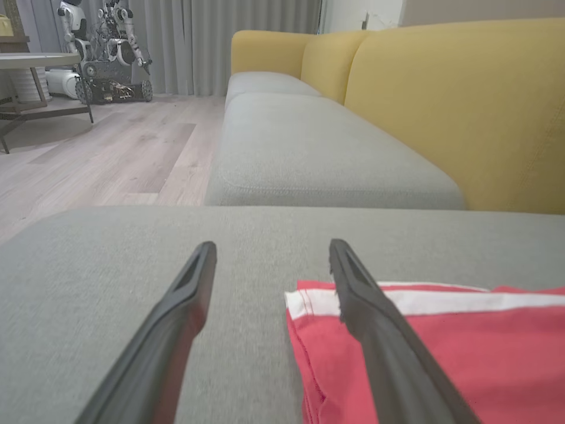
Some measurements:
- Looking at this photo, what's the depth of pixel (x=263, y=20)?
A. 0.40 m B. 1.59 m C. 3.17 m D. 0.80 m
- C
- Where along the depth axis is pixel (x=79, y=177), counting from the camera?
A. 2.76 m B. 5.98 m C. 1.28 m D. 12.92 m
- C
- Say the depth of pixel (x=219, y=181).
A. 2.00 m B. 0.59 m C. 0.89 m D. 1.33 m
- B
